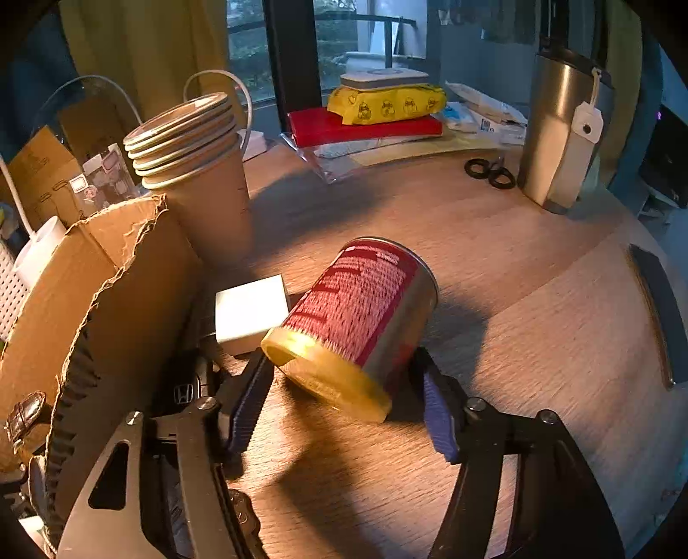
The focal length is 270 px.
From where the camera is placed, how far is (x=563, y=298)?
0.140 m

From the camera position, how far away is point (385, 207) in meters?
0.212

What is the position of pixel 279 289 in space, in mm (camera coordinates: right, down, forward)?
(-32, 4, 139)

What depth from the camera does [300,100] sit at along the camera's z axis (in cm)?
37.9

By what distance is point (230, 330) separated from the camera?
125 millimetres

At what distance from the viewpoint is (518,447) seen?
0.057 metres

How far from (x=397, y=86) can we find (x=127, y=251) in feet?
1.005

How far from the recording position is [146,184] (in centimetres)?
11.8

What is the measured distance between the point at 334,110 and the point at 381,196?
144 mm

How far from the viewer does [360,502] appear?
87mm

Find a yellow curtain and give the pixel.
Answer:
(142, 47)

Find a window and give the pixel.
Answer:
[344,38]

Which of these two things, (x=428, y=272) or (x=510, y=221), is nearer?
(x=428, y=272)

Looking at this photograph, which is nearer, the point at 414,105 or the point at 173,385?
the point at 173,385

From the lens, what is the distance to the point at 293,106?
0.384 meters

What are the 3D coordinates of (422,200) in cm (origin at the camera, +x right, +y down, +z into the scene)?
(7.1, -7.0, 21.6)

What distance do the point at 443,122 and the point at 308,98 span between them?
24.1 centimetres

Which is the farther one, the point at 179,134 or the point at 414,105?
the point at 414,105

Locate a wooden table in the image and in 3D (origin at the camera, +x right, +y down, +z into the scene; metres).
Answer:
(537,310), at (0.130, 0.019, 0.139)

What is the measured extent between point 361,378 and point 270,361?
4.5cm
